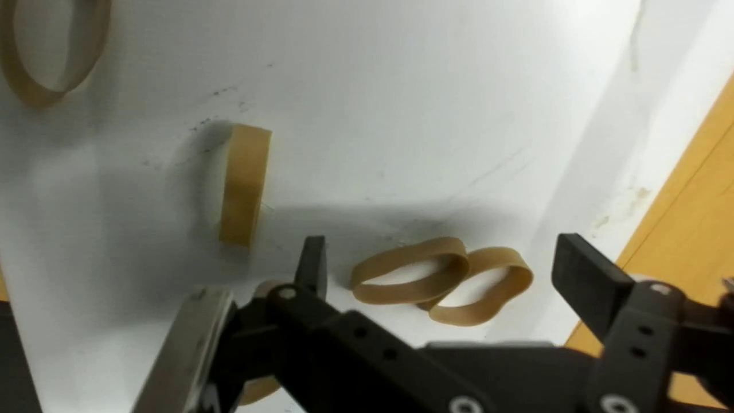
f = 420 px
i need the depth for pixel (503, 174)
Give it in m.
approx. 0.173 metres
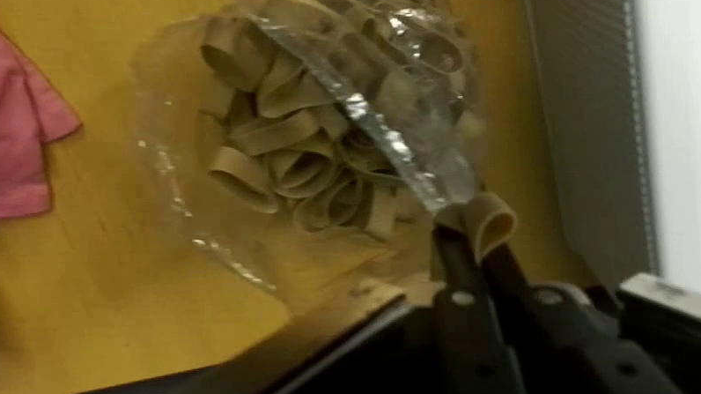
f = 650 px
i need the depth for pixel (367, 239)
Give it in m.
approx. 0.333 metres
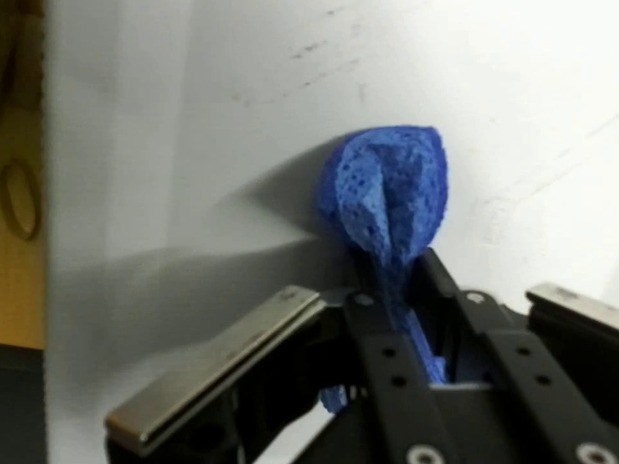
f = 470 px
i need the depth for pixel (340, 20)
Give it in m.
approx. 0.151 metres
